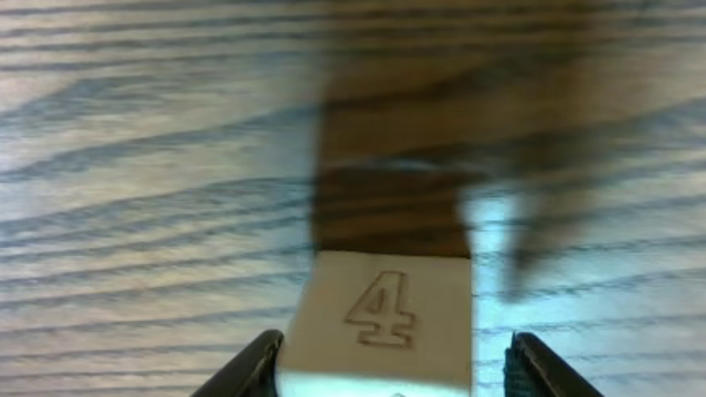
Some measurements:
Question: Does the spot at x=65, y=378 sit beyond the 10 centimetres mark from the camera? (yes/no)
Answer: Yes.

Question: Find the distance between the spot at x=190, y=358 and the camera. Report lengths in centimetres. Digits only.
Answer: 13.4

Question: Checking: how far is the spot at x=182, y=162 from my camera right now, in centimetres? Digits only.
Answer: 10.3

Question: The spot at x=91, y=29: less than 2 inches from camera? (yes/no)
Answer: No.

